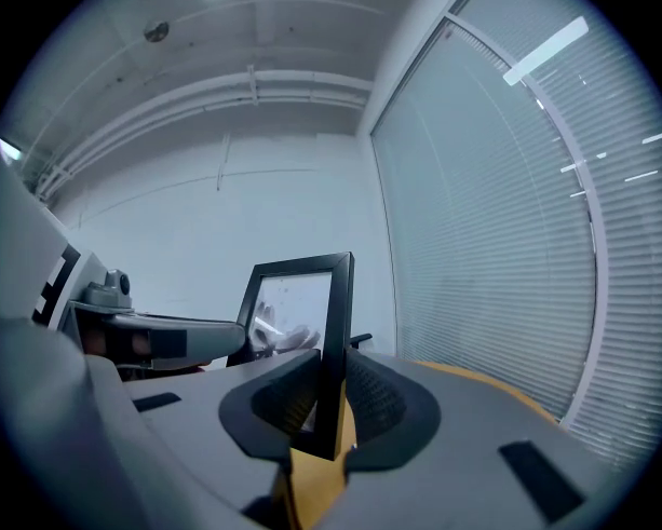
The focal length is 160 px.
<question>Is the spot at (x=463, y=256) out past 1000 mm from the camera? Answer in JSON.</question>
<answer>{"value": false}</answer>
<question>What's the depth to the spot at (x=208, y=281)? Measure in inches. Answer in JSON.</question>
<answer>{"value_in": 50.8}</answer>
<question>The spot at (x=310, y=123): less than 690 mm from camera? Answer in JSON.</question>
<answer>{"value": false}</answer>
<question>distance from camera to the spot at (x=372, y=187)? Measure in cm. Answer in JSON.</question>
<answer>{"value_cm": 151.5}</answer>
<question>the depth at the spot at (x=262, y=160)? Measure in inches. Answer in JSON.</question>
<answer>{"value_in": 59.4}</answer>
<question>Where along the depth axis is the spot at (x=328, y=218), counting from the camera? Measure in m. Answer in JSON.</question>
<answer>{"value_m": 1.557}</answer>
